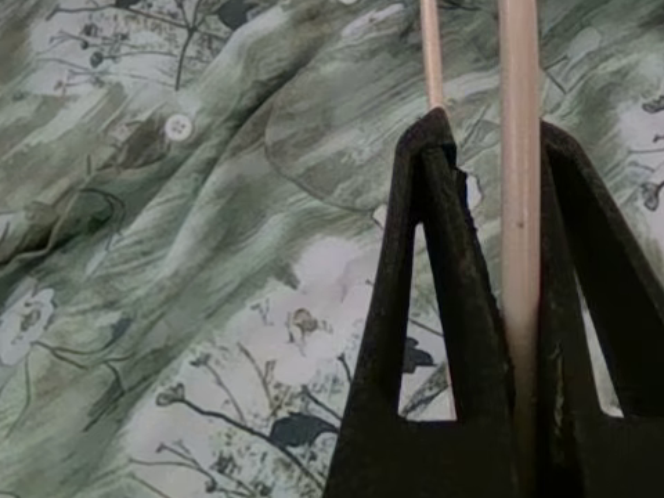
Input: I want to know how far the surface at [217, 338] is from the surface at [197, 54].
(A) 17.2 cm
(B) 11.4 cm
Output: A
Input: I'd like the distance from the camera to the surface at [197, 54].
(A) 45.7 cm
(B) 13.6 cm
(C) 24.9 cm
(D) 7.4 cm
Output: A
Input: What's the distance to the surface at [566, 42] from the camera position?
(A) 36.0 cm
(B) 68.1 cm
Output: A
Input: please estimate depth for the surface at [172, 212]
(A) 72.2 cm
(B) 38.3 cm
(C) 136.1 cm
(D) 20.3 cm
Output: B
Input: how far away is the surface at [217, 338] from the camera in this shot
(A) 35.1 cm
(B) 16.4 cm
Output: A
Input: How much distance separates the camera from the surface at [152, 177]?
(A) 40.1 cm
(B) 66.5 cm
Output: A
Input: Depth estimate for the surface at [262, 392], please.
(A) 24.4 cm
(B) 34.8 cm
Output: B
